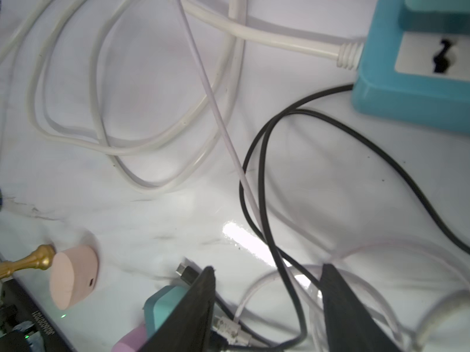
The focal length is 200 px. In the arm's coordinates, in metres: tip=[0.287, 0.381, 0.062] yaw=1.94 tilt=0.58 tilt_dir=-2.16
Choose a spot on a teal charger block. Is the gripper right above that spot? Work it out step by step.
Teal charger block: pixel (434, 98)
Spot straight below the gripper: (278, 262)
Error right in the picture ≈ 0.070 m
Error up in the picture ≈ 0.078 m
Picture right, in the arm's axes = (cos(yaw), sin(yaw)) = (cos(1.94), sin(1.94)) = (-0.361, 0.933)
Picture up, in the arm's axes = (-sin(yaw), cos(yaw)) = (-0.933, -0.361)
Move = error right × picture right + error up × picture up = 0.070 × (-0.361, 0.933) + 0.078 × (-0.933, -0.361) = (-0.098, 0.037) m
Target = tip + move = (0.287, 0.381) + (-0.098, 0.037) = (0.189, 0.418) m
Length of the move = √((-0.098)² + 0.037²) = 0.105 m
Lined up (within 0.02 m)? 0.105 ≥ 0.02, so no
